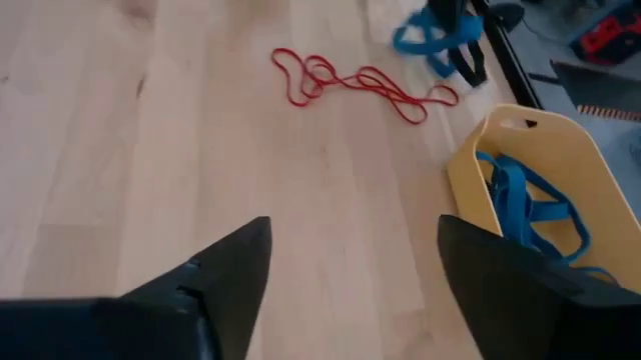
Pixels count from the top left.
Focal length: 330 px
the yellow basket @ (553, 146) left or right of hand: Right
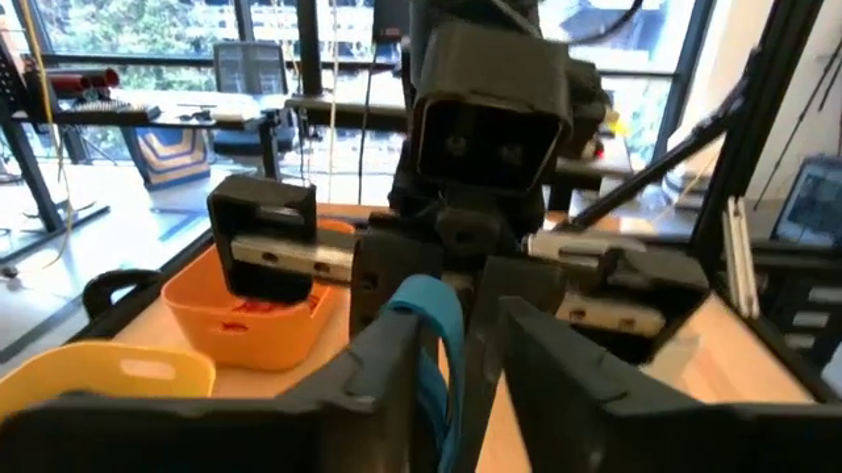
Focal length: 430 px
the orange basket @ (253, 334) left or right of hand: Left
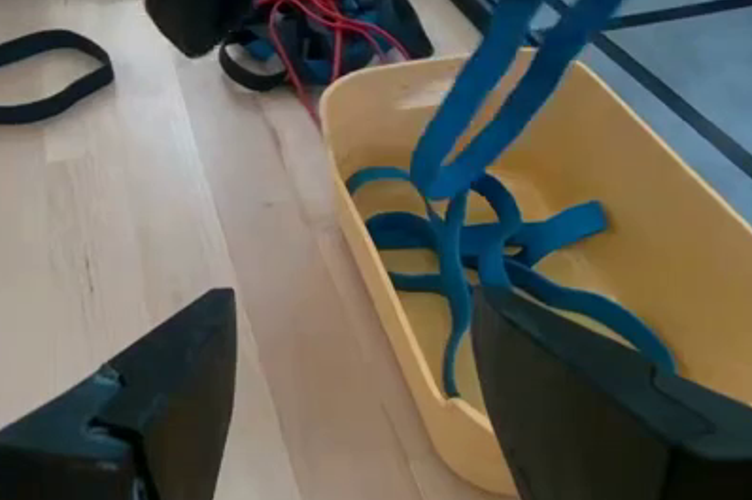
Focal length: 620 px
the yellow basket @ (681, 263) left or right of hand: Right
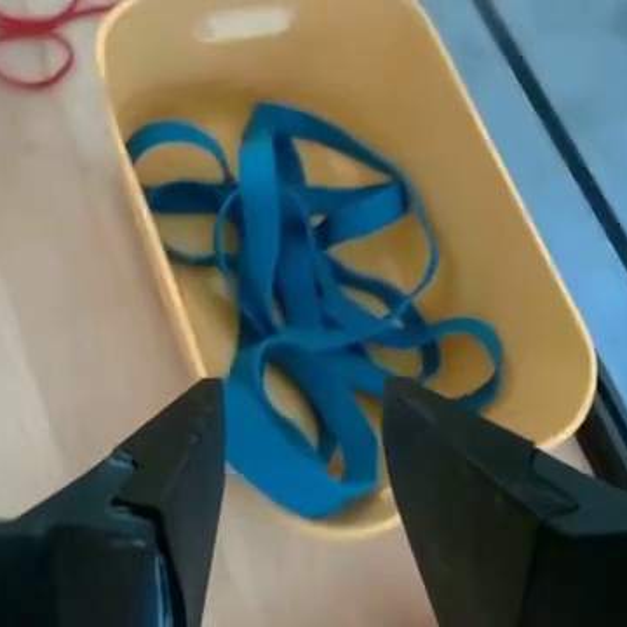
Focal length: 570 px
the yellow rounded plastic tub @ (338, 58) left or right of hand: Right
